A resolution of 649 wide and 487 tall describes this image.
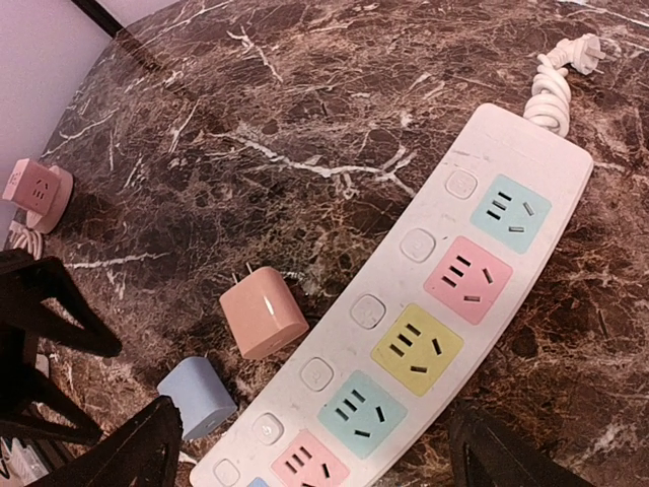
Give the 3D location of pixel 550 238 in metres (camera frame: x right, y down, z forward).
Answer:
(0.115, -0.003, 0.144)

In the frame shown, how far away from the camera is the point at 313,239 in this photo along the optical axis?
0.231 meters

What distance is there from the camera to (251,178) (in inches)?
10.70

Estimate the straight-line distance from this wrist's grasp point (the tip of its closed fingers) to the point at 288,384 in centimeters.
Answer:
8.3

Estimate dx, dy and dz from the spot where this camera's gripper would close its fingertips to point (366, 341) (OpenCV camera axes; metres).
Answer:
(0.025, -0.004, 0.072)

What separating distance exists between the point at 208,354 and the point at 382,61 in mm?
271

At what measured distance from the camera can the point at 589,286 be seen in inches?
6.01

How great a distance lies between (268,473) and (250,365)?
75 millimetres

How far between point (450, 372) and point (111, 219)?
35.8 cm

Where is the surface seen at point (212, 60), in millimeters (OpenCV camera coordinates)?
(-124, -222, 368)

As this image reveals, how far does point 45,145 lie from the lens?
0.558 meters

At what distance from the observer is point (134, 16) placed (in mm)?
624

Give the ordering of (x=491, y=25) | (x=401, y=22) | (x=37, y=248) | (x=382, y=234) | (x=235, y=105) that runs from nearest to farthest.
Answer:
(x=382, y=234)
(x=491, y=25)
(x=401, y=22)
(x=235, y=105)
(x=37, y=248)

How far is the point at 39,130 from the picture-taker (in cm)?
56.8

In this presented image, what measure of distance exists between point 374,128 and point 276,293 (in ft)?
0.453

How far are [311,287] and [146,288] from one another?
158mm

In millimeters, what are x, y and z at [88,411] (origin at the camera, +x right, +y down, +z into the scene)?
(-222, 164, 265)

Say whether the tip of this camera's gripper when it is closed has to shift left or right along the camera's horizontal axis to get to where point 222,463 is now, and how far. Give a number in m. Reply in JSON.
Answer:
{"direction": "left", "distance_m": 0.054}

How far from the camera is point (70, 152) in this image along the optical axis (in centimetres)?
46.6

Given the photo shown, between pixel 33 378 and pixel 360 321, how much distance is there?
0.729 ft

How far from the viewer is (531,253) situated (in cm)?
14.6

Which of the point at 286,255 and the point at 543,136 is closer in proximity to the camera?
the point at 543,136

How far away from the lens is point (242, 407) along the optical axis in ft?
0.689

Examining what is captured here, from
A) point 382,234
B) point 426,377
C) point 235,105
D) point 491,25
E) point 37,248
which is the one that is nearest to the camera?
point 426,377

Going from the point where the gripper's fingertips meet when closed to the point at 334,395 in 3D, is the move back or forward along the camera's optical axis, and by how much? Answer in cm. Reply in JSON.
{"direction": "forward", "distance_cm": 6.9}

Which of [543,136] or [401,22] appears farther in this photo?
[401,22]

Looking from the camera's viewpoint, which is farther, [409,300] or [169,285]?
[169,285]
